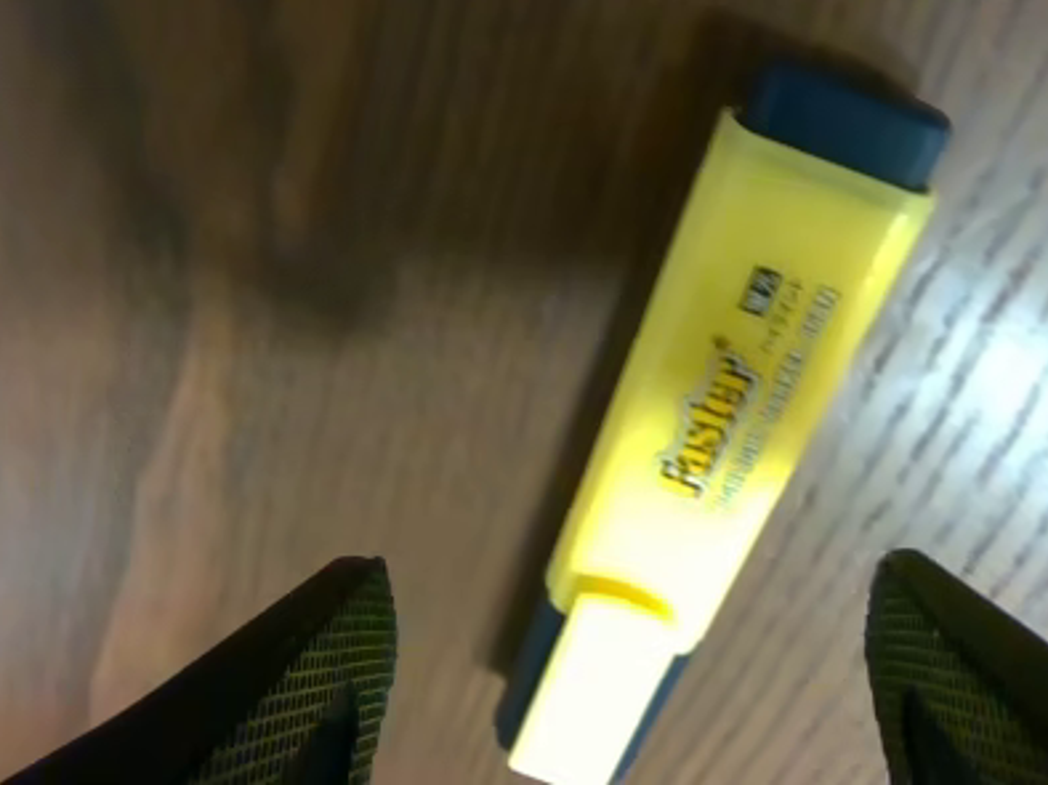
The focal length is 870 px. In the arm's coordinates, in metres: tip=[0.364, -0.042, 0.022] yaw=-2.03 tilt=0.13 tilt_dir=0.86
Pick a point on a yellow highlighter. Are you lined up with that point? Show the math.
Yellow highlighter: pixel (743, 397)
Where the gripper would land: (641, 509)
Error right in the image ≈ 0.013 m
Error up in the image ≈ 0.017 m
Image right, in the arm's axes = (cos(yaw), sin(yaw)) = (cos(-2.03), sin(-2.03)) = (-0.443, -0.896)
Image up, in the arm's axes = (-sin(yaw), cos(yaw)) = (0.896, -0.443)
Move = error right · image right + error up · image up = 0.013 · (-0.443, -0.896) + 0.017 · (0.896, -0.443) = (0.009, -0.019) m
Goal = tip + move = (0.364, -0.042) + (0.009, -0.019) = (0.373, -0.061) m
Distance to move = √(0.009² + (-0.019)²) = 0.021 m
Lined up (within 0.02 m)? 0.021 ≥ 0.02, so no
